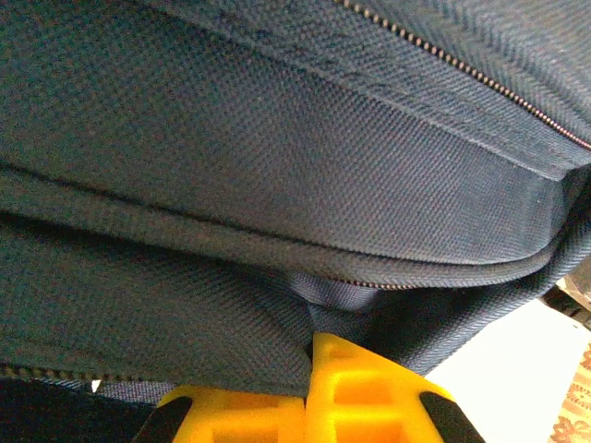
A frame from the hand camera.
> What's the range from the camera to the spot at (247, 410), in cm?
Around 6.0 cm.
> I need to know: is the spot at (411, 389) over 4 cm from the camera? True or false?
True.
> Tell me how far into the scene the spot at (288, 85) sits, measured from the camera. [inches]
Around 2.7 in.
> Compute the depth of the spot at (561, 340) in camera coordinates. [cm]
Around 51.8 cm.
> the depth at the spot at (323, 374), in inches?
Around 2.8 in.
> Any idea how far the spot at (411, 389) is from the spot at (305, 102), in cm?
Around 5.8 cm.
